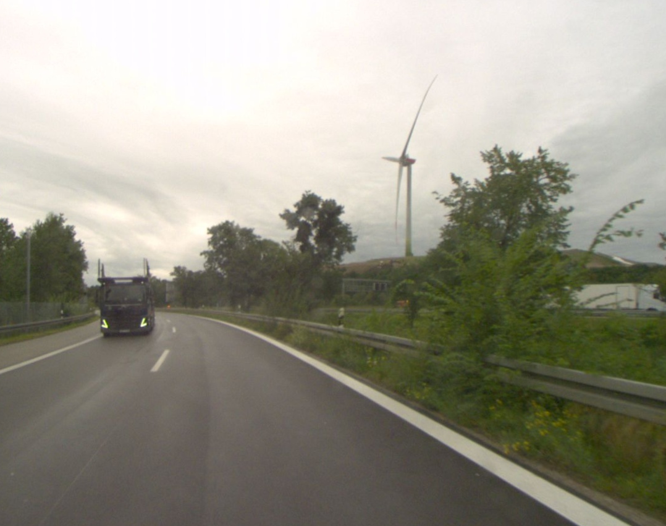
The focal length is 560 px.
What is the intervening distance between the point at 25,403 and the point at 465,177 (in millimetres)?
29083

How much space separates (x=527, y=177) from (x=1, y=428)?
26.3 meters

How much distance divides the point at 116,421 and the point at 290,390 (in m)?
3.35

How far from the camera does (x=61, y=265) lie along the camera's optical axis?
188ft

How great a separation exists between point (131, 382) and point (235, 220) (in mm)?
67035

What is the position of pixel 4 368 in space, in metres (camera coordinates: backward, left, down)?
(-13.92, 9.11, 2.91)

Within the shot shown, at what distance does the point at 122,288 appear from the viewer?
1108 inches

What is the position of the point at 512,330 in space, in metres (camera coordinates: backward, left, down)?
(-6.98, -1.95, 0.80)

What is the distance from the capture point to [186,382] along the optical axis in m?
11.0

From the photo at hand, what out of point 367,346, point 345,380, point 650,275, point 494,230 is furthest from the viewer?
point 650,275

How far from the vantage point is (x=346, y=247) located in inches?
1804

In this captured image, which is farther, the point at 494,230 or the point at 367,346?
the point at 494,230

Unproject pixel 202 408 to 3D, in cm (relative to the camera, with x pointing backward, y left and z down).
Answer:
(-835, 206, 225)

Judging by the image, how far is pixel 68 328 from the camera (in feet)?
118

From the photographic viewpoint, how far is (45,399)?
9165 mm

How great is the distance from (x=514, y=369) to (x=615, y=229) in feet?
6.20

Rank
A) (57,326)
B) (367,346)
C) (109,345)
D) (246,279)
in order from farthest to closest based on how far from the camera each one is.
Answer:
(246,279) > (57,326) > (109,345) > (367,346)

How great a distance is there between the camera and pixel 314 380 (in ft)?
36.6

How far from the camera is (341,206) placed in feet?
150

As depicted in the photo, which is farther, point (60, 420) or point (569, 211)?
point (569, 211)

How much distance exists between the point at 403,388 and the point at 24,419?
5826 mm

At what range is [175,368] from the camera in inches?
543

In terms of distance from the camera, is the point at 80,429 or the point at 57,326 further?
the point at 57,326
